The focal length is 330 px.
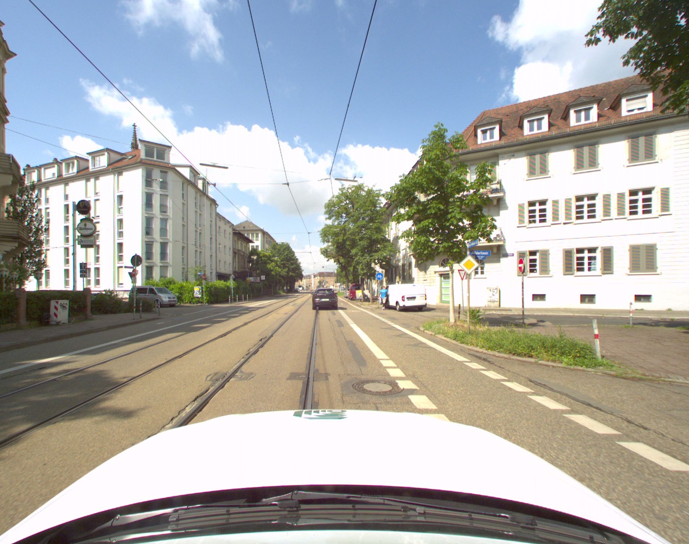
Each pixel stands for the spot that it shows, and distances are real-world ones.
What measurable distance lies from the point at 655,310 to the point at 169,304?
113 feet

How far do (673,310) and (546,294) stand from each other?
5.73m

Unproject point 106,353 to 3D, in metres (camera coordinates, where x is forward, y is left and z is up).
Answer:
(7.26, 5.75, -1.94)

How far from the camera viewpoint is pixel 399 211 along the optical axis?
1351 centimetres

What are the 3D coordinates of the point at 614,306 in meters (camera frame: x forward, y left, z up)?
(21.47, -16.32, -2.14)

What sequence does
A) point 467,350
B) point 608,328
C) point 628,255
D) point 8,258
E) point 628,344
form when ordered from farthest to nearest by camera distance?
point 628,255, point 8,258, point 608,328, point 628,344, point 467,350

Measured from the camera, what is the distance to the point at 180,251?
38.1 metres

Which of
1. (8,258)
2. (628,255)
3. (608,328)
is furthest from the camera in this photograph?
(628,255)

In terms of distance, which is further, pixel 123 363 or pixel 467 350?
pixel 467 350

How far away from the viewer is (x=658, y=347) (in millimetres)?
8356

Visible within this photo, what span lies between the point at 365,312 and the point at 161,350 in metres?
13.4

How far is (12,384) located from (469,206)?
517 inches

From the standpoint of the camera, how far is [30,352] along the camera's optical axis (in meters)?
7.82

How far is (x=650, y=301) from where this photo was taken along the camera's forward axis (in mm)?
20884

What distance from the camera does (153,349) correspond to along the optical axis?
7.99m

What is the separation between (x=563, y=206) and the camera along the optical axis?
22704 mm

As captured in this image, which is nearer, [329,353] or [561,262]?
[329,353]

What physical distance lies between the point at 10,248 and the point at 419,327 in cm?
2130

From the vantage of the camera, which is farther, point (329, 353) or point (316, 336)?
point (316, 336)

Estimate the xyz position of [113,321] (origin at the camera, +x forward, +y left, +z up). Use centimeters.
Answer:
(1452, 1109, -232)

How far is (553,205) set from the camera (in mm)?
22870

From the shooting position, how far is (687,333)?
10.4 meters

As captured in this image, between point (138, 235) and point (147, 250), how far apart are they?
507 centimetres
